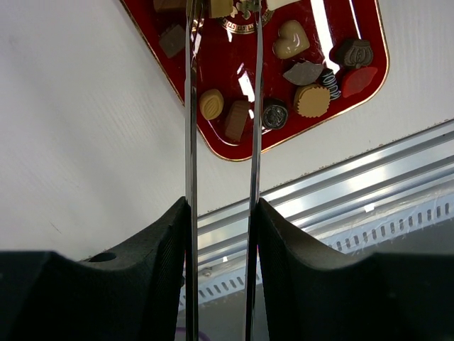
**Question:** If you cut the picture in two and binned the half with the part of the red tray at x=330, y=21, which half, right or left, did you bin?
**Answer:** Right.

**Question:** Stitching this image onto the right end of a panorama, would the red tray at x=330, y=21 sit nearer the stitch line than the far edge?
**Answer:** No.

